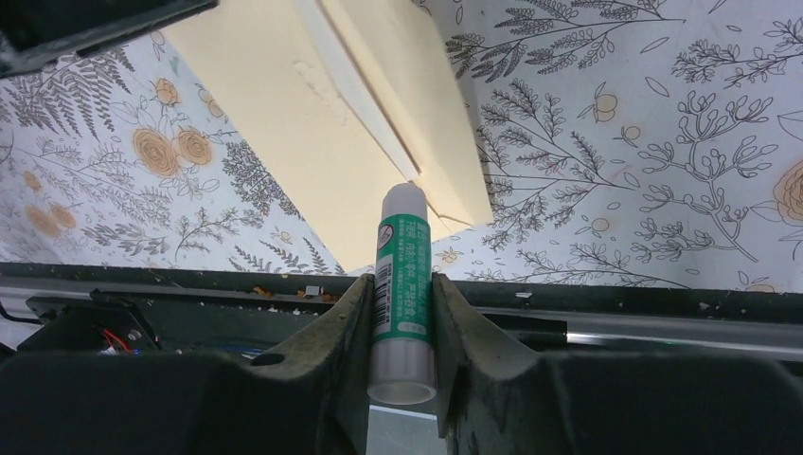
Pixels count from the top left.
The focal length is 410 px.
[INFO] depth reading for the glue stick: 11 cm
